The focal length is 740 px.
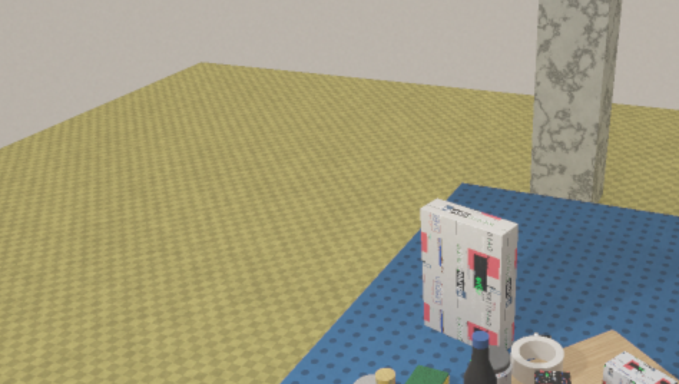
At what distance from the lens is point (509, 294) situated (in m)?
1.50

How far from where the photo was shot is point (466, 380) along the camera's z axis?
4.205ft

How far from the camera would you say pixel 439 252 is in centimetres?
155.9

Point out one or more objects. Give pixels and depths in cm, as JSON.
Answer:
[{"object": "box", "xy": [469, 272], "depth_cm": 151.7}]

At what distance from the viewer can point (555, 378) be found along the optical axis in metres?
1.36

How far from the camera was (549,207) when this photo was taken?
7.062 feet

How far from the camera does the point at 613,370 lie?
1368 mm

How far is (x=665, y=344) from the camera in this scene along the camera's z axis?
1.53m
